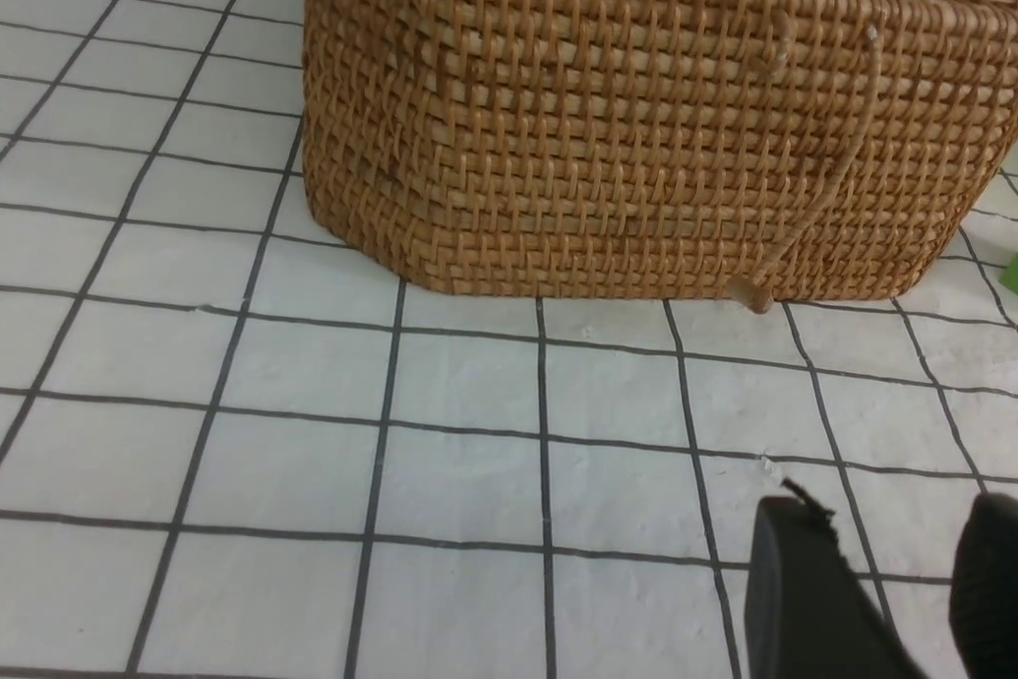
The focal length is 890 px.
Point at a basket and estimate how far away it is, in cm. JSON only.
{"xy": [657, 138], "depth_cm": 28.1}
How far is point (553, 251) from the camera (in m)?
0.308
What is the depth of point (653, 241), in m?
0.311
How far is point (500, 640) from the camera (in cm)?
23.2
